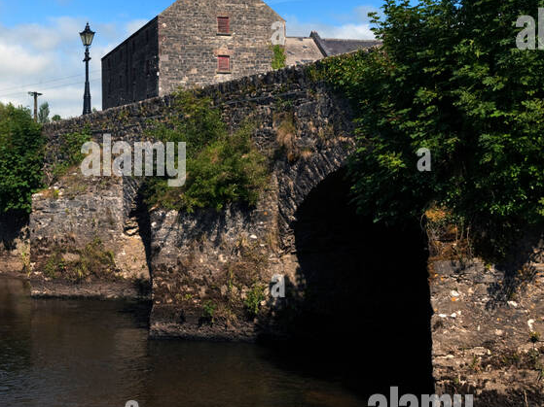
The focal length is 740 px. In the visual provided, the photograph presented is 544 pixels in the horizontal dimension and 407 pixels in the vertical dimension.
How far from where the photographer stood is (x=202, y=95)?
1594 cm

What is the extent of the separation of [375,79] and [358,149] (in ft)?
3.78

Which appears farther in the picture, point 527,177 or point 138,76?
point 138,76

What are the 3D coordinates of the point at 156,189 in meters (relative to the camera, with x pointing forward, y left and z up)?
(16.08, 2.53, 0.30)

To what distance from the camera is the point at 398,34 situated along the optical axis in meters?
10.9

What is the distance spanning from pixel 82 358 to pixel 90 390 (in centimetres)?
228

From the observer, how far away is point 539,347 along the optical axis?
962 cm

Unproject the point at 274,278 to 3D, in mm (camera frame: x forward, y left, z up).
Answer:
(14970, -15, -1483)

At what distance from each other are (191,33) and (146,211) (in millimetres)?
20775

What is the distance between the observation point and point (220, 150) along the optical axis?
15249 mm

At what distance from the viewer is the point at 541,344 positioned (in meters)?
9.61

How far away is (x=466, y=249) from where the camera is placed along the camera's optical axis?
997 cm

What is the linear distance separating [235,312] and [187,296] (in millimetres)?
1073

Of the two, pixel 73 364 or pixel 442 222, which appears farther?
pixel 73 364

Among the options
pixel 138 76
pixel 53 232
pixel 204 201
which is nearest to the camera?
pixel 204 201

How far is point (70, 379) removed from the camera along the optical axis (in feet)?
40.2

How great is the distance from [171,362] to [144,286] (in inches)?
276

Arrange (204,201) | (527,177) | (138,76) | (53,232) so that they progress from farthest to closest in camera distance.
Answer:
(138,76)
(53,232)
(204,201)
(527,177)

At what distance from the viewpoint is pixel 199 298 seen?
1549cm

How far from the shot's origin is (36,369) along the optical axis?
42.0 ft

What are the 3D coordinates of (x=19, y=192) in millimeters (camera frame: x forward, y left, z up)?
(22932, 8067, 346)

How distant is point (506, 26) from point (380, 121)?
2046 millimetres

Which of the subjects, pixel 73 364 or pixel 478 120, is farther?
pixel 73 364
